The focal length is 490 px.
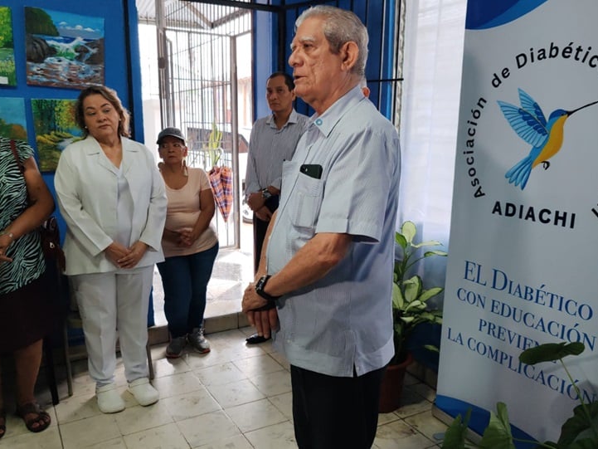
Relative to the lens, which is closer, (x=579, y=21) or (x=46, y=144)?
(x=579, y=21)

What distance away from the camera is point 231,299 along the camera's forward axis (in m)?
3.80

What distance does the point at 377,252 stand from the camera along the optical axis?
1.34m

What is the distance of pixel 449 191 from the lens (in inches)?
94.2

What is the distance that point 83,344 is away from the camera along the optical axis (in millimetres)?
2980

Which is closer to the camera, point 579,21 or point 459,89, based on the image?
point 579,21

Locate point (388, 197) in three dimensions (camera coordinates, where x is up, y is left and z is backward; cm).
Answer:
(7, -24, -131)

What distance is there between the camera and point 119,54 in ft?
9.21

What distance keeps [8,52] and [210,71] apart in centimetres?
200

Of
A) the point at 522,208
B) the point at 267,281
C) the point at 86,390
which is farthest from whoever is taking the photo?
the point at 86,390

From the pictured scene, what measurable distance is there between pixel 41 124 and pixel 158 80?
1.48 meters

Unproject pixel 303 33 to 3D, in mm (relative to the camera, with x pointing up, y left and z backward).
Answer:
(503, -13, -1291)

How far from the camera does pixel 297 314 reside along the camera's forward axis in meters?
1.35

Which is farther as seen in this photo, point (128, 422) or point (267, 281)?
point (128, 422)

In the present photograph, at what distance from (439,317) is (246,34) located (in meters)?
2.95

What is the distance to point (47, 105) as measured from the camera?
2654 mm

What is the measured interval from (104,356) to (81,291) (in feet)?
1.19

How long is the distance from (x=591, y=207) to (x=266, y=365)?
78.4 inches

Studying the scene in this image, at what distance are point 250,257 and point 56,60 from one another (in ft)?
8.47

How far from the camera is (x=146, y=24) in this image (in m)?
3.98

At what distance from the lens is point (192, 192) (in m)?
2.91

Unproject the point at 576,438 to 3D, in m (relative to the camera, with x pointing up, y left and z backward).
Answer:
(-0.73, -0.95, -1.68)

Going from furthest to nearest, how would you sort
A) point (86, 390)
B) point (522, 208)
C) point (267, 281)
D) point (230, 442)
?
point (86, 390), point (230, 442), point (522, 208), point (267, 281)
